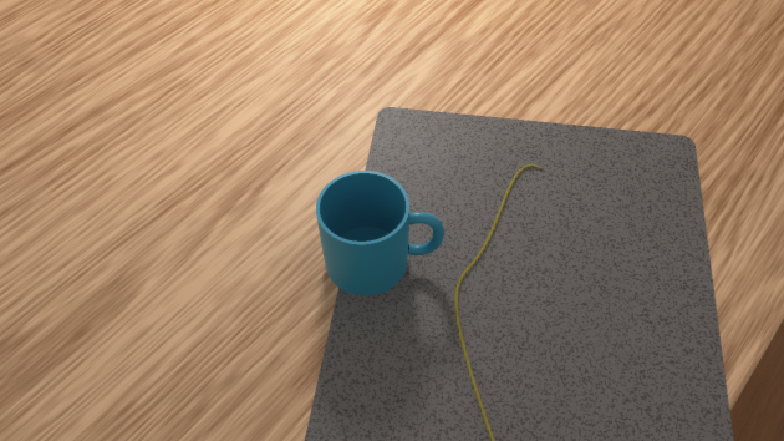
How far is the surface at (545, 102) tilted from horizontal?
0 degrees
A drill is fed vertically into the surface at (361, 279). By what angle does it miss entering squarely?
89 degrees
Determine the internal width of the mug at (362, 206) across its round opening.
7.4 centimeters
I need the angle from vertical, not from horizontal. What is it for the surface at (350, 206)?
1 degree
